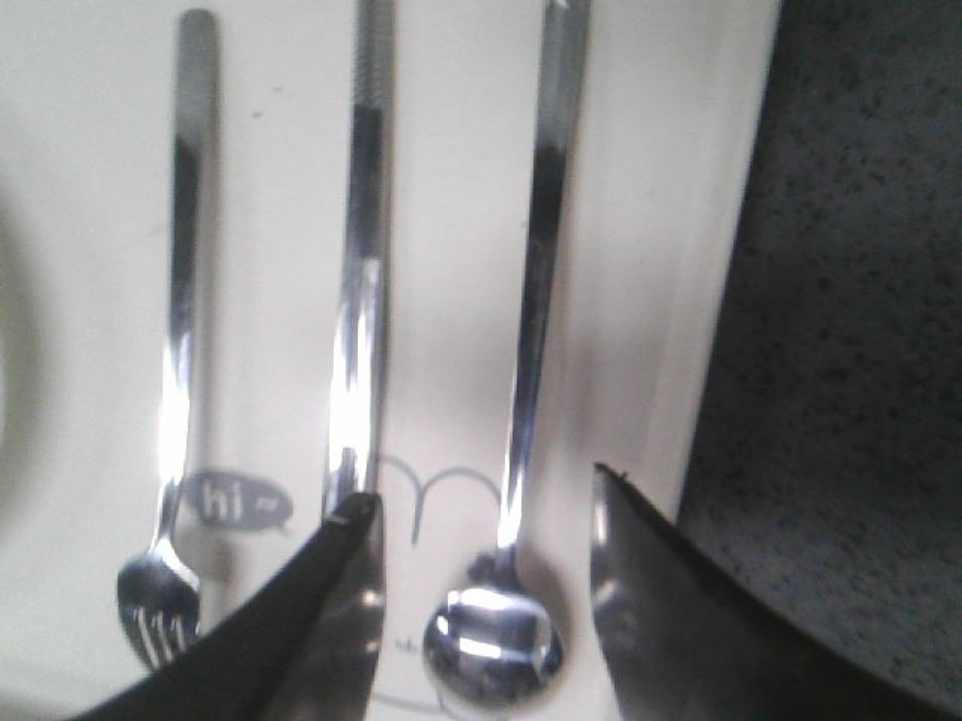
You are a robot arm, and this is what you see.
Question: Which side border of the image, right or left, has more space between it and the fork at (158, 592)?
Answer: Right

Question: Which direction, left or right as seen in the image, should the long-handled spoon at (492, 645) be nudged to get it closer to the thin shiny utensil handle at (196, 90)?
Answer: Left

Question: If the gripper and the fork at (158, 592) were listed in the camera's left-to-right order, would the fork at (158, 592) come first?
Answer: Yes

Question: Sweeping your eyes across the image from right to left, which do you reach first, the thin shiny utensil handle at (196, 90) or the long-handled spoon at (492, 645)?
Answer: The long-handled spoon

